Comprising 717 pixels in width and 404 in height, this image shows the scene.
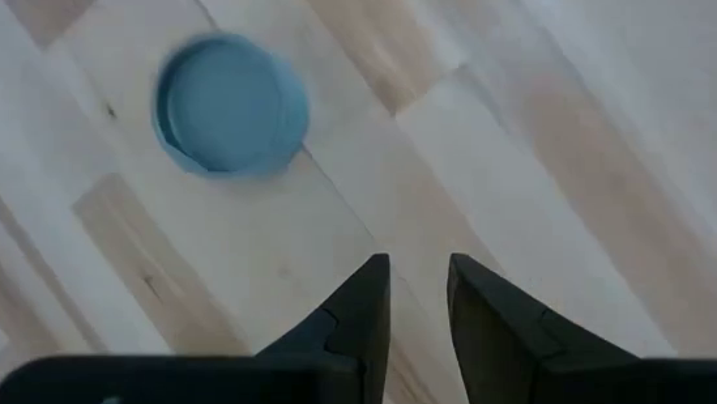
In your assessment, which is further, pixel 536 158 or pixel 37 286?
pixel 37 286

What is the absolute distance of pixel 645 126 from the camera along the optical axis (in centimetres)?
18.3

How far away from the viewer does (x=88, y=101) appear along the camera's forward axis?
241mm

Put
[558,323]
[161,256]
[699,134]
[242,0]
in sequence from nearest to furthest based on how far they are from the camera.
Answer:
[558,323] → [699,134] → [242,0] → [161,256]

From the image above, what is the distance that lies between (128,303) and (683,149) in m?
0.297

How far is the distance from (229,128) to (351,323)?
153 millimetres

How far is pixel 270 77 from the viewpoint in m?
0.187

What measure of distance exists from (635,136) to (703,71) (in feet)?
0.127

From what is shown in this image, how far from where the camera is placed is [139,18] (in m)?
0.229

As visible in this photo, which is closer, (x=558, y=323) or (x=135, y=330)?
(x=558, y=323)

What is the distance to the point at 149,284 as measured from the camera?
0.245m

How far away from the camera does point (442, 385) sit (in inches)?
8.48

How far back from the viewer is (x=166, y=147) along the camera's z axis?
196mm

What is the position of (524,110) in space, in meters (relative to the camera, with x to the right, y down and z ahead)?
(0.078, -0.043, 0.193)

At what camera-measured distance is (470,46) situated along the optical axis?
196 mm

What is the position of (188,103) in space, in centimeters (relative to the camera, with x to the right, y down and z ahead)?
(-7.8, -4.5, 20.1)

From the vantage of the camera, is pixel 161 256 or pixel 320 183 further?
pixel 161 256

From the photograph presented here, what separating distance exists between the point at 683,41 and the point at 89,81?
297mm

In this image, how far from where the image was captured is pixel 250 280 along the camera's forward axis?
232mm

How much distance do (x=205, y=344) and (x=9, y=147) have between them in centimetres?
16.1

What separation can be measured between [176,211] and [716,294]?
0.888ft

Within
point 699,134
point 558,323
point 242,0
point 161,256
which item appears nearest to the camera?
point 558,323

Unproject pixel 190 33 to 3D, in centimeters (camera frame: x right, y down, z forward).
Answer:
(-8.7, -8.7, 22.4)
